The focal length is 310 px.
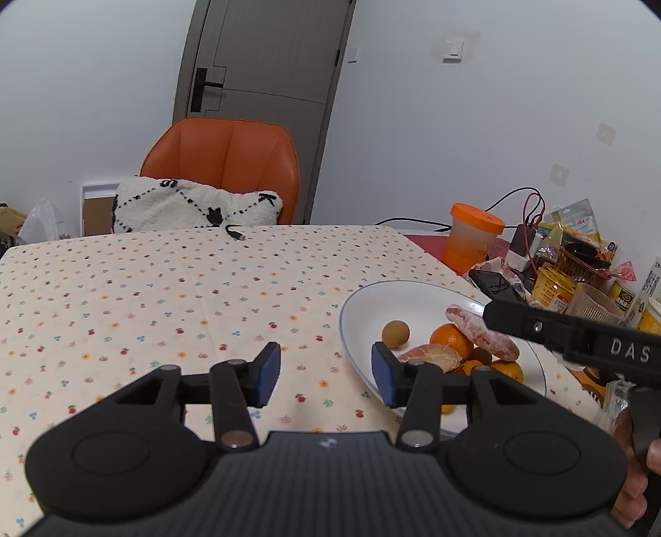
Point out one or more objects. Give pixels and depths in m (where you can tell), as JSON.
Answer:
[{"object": "orange chair", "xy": [225, 165], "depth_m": 0.851}, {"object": "white plate", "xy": [397, 295], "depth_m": 0.327}, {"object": "small brown round fruit", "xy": [395, 333], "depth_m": 0.275}, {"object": "peeled pink segment", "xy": [434, 357]}, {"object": "orange-lidded cup", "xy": [473, 238], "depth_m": 0.478}]

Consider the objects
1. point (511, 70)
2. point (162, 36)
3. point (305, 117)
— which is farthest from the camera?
point (305, 117)

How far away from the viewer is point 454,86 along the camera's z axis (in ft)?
3.033

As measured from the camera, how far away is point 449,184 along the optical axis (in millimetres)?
1032

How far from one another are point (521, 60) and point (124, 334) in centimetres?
119.1

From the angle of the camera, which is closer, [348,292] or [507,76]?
[348,292]

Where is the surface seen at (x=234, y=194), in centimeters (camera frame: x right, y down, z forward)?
(-25.9, -22.6, 80.8)

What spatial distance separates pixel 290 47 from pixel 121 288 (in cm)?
164.1

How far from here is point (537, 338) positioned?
128 millimetres

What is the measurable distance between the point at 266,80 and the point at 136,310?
1569mm

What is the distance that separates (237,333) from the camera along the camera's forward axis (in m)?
0.268

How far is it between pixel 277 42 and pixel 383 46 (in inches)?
22.43

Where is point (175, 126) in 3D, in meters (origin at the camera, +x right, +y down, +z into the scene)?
(-0.465, -0.453, 0.772)

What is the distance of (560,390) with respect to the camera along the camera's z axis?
0.261 m

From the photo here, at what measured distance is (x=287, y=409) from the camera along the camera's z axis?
0.209 m

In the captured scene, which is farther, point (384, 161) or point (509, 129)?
point (384, 161)

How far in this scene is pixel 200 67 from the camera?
1.182 meters

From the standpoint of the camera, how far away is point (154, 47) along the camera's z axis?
1011mm
